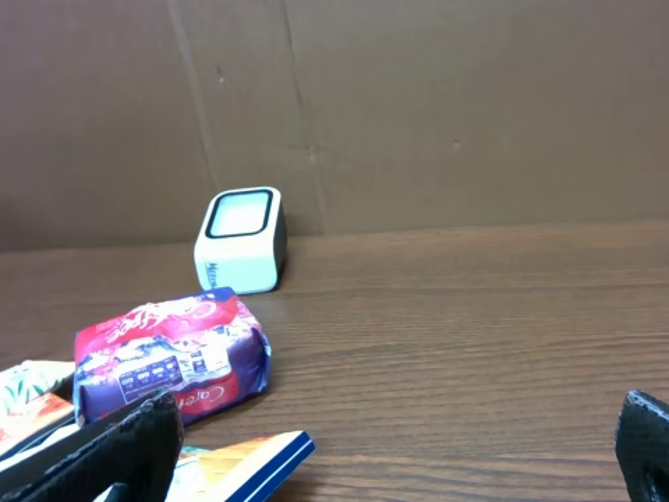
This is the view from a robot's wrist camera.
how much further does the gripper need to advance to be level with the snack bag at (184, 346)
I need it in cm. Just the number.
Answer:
19
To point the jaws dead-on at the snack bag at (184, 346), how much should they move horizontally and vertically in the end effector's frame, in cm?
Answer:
left 15, down 13
